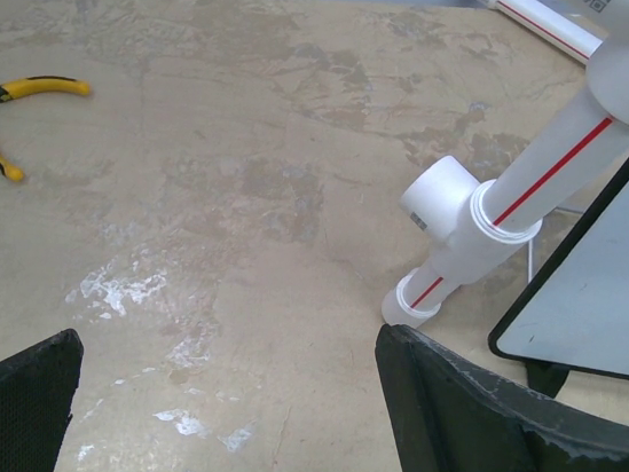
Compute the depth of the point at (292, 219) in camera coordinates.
Estimated at 42.5 centimeters.

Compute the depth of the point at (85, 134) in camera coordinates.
Estimated at 43.1 centimeters.

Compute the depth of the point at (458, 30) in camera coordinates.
Estimated at 55.6 centimeters.

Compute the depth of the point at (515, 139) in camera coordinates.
Estimated at 50.0 centimeters.

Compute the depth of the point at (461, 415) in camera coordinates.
Estimated at 9.6 centimeters.

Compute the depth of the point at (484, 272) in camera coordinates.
Estimated at 26.1 centimeters.

